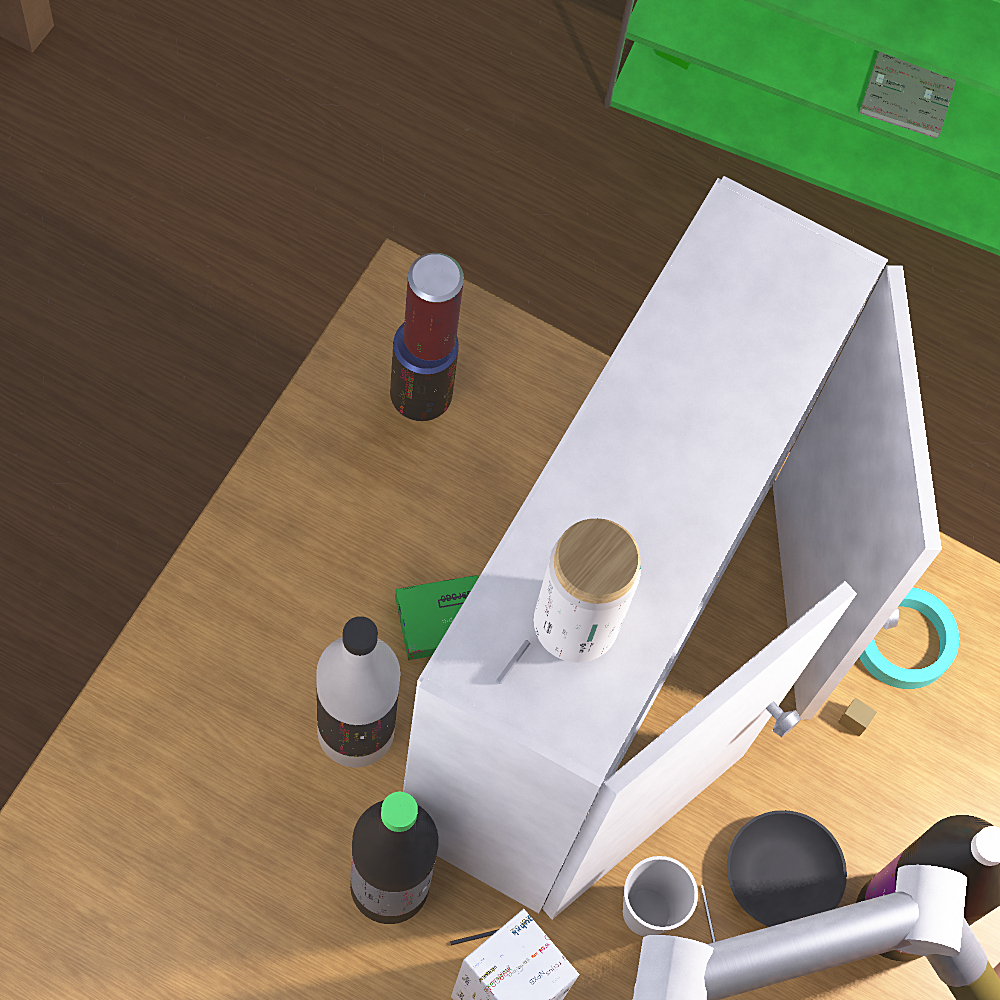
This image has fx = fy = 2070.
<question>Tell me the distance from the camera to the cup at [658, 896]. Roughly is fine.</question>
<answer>Estimated at 200 centimeters.</answer>
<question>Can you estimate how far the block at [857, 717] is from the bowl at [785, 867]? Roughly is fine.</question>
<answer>I get 17 centimeters.</answer>
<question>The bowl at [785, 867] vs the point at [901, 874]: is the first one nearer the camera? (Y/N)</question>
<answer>N</answer>
